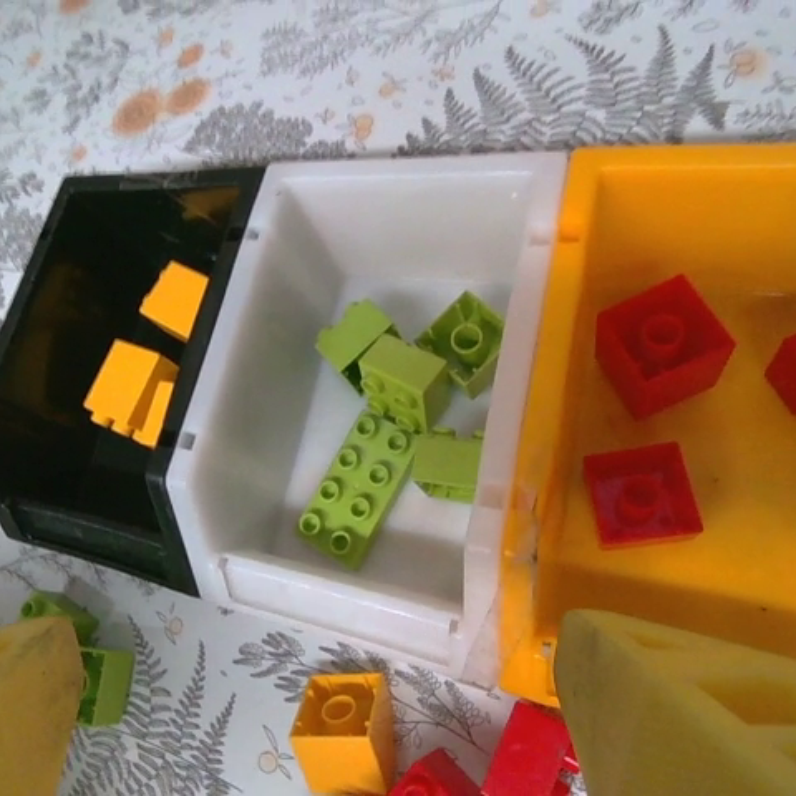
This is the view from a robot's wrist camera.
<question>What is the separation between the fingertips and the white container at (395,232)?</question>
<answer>21.6 cm.</answer>
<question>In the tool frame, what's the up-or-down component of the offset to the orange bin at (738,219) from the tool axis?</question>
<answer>3.5 cm up.</answer>
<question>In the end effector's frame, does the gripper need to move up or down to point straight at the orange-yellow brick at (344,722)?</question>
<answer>Down.</answer>
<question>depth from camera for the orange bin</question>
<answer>21.6 cm.</answer>
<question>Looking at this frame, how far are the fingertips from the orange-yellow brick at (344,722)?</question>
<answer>16.8 cm.</answer>
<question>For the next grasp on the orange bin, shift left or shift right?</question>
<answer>Right.</answer>
